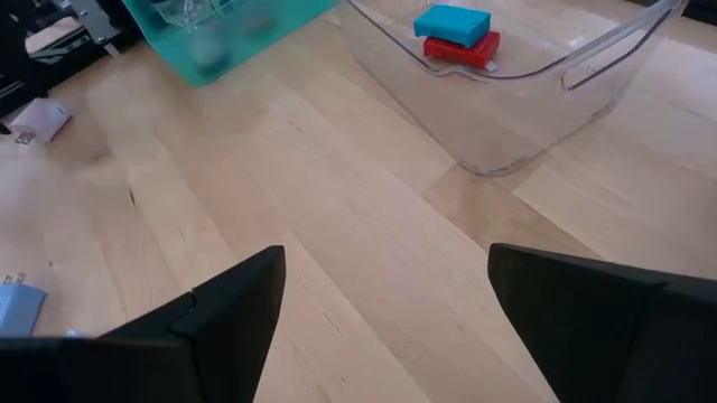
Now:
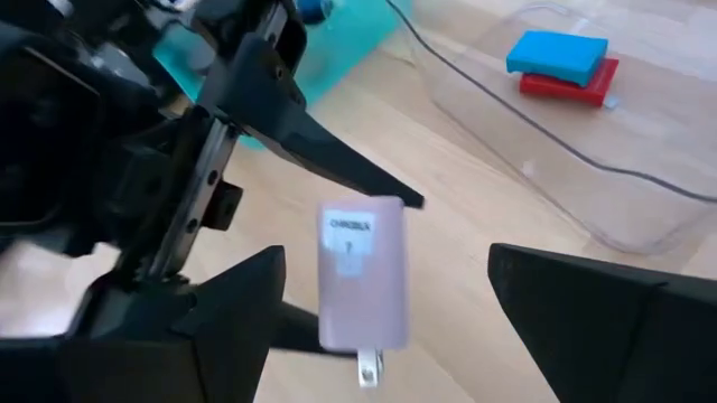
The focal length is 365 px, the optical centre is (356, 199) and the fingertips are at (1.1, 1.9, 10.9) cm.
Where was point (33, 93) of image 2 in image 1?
out of view
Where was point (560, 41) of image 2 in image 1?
[455, 11]
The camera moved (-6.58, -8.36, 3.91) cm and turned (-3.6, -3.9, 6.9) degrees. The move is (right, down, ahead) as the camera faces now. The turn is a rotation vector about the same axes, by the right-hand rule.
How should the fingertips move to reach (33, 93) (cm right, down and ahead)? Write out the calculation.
In image 1: out of view, so can't triangulate
Depth ≈ 9.5 cm
Right of the camera = (x − centre x) × depth ÷ focal length = (33 − 356) × 9.5 ÷ 365 = -8.4 cm
Down from the camera = (y − centre y) × depth ÷ focal length = (93 − 199) × 9.5 ÷ 365 = -2.8 cm
Offset = (right, down, depth) − fingertips = (-8.4, -2.8, 9.5) − (1.1, 1.9, 10.9) = (-9.5, -4.7, -1.4) cm
Would closing now pinch that exact spot? no
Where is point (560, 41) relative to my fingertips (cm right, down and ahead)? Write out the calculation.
In image 1: (455, 11)
Lens distortion: small
Without the rotation = (455, 11) rotated by (3.6, 3.9, -6.9) degrees = (460, -36)
Disparity in x = 460 − 560 = -100 px
Pixels from centre = 460 − 356 = 104 px
Depth = (focal length × move right − pixels from centre × move ahead) ÷ disparity = (365 × (-6.58) − 104 × 3.91) ÷ (-100) = (-2401.7 − 406.64) ÷ (-100) = -2808.34 ÷ (-100) = 28.1 cm
Right of the camera ≈ 15.9 cm
Down from the camera ≈ -12.2 cm
Offset = (right, down, depth) − fingertips = (15.9, -12.2, 28.1) − (1.1, 1.9, 10.9) = (14.8, -14.1, 17.2) cm
Would closing now pinch that exact spot? no
